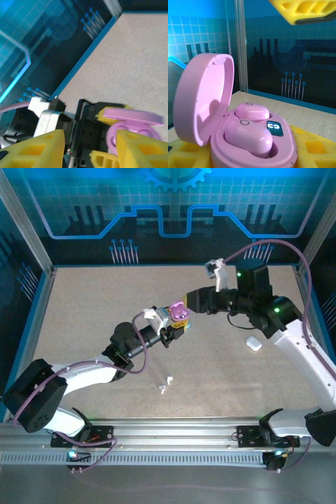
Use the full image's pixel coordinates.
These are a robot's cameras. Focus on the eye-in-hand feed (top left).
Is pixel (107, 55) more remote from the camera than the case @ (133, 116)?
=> Yes.
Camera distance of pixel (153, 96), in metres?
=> Approximately 0.434 m.
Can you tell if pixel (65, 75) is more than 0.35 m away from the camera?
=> Yes.
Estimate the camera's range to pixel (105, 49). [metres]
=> Approximately 0.700 m.
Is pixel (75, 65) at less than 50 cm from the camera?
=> No.
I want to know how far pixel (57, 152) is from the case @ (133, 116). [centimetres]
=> Approximately 7.6 cm.
